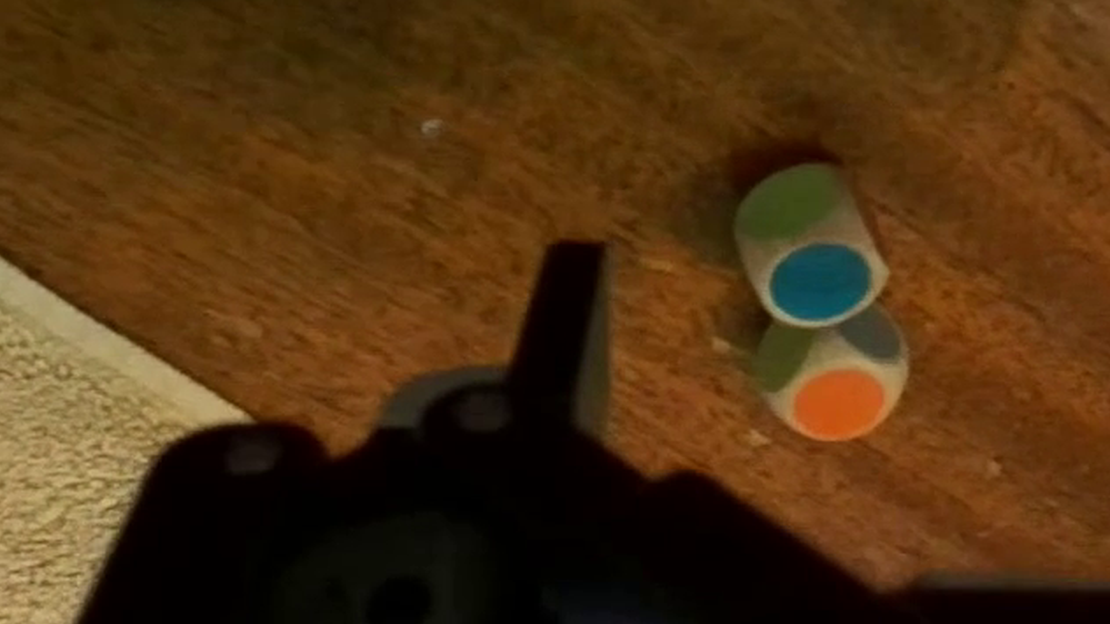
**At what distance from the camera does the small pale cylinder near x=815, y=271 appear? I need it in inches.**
8 in

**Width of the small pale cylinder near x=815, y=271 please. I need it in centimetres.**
2 cm

